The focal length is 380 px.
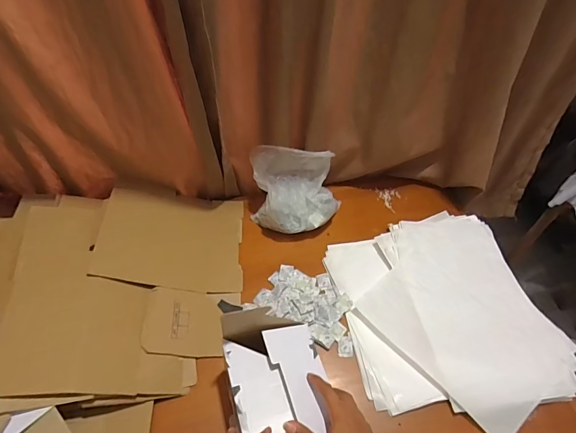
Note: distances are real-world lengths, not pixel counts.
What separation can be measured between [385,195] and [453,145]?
21.3 cm

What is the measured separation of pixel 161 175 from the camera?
2.954ft

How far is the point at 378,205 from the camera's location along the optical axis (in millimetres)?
1001

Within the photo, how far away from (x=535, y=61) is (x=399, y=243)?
1.582 ft

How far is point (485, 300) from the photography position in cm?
80.4

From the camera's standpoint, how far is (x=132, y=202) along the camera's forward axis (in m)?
0.875

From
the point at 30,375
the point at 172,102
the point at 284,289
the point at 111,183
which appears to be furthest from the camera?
the point at 111,183

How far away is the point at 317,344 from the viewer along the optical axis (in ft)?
2.444

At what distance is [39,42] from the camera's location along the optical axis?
58.5 centimetres

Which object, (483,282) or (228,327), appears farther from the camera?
(483,282)

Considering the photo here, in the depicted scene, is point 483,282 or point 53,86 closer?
point 53,86

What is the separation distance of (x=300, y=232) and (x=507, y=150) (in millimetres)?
568

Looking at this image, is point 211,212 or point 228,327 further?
point 211,212

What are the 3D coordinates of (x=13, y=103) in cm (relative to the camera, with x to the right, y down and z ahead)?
(-48.4, -20.0, 66.4)

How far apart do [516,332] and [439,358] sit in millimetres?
189

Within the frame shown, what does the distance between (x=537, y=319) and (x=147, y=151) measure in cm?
88.7

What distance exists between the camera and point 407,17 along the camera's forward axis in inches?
26.65

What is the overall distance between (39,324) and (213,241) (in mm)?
372

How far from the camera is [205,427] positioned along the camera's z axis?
67.9cm

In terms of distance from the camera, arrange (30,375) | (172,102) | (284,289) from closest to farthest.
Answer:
1. (30,375)
2. (172,102)
3. (284,289)

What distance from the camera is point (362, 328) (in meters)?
0.763

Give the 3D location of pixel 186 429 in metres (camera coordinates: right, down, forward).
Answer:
(-0.180, 0.378, 0.670)

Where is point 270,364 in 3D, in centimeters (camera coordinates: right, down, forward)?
(-2.7, 23.4, 59.8)
